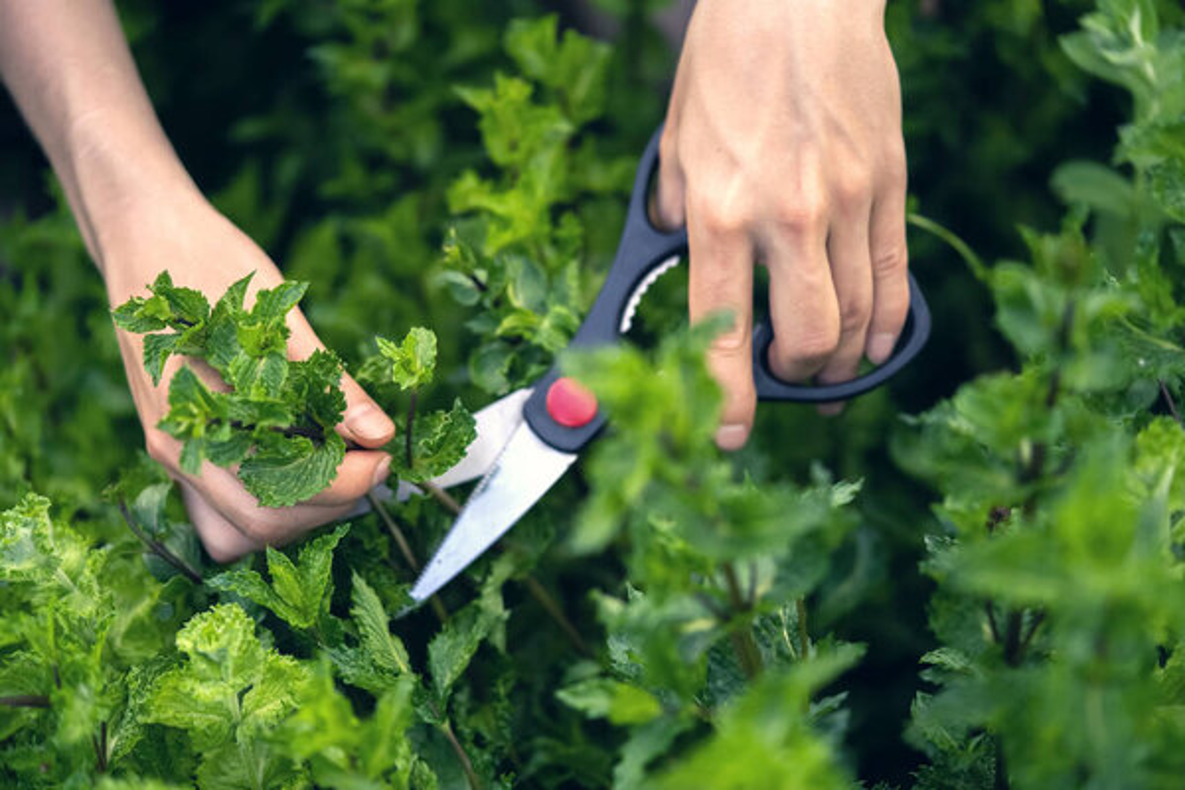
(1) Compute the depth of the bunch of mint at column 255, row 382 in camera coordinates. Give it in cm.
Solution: 45.0 cm
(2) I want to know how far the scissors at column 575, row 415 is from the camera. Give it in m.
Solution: 0.530 m
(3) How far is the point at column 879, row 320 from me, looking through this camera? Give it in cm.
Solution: 54.3 cm
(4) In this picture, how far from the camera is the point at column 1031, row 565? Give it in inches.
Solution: 14.4 in
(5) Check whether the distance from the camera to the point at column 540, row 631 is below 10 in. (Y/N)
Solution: N
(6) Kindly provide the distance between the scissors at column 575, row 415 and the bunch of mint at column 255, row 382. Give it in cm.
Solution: 12.0 cm
